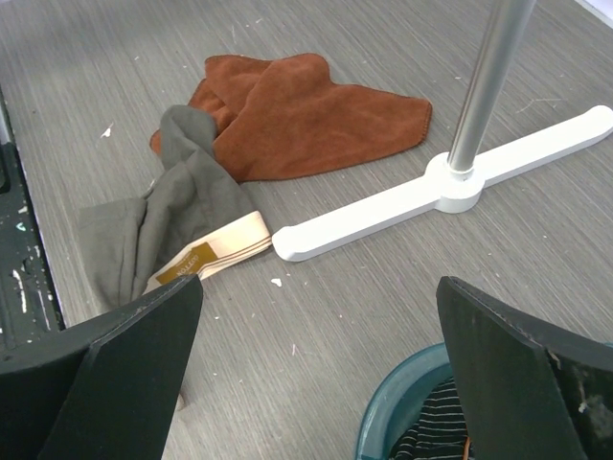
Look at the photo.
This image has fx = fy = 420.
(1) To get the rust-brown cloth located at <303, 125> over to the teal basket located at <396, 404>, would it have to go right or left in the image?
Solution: right
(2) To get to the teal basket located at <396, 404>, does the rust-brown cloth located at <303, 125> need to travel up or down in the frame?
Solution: down
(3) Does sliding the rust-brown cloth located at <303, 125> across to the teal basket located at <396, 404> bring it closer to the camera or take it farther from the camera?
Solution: closer
